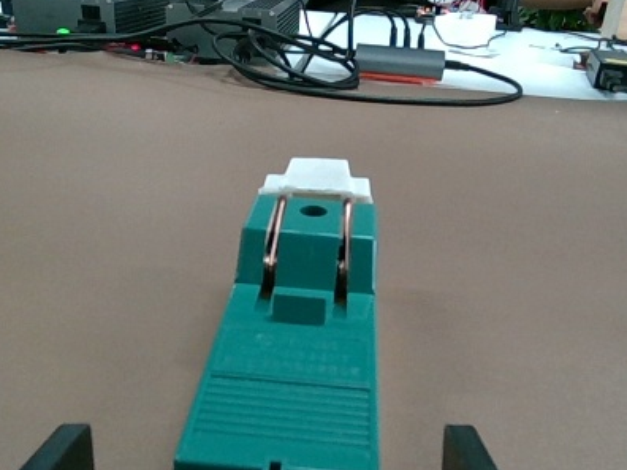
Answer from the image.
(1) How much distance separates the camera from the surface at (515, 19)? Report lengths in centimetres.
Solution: 117.0 centimetres
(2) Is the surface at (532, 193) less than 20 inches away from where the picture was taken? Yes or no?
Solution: yes
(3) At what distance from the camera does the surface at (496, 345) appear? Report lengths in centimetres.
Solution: 21.9 centimetres
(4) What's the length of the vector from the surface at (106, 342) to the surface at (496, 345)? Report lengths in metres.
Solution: 0.136 metres
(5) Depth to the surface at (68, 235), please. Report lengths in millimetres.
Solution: 276 millimetres
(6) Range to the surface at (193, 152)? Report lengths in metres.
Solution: 0.386 metres
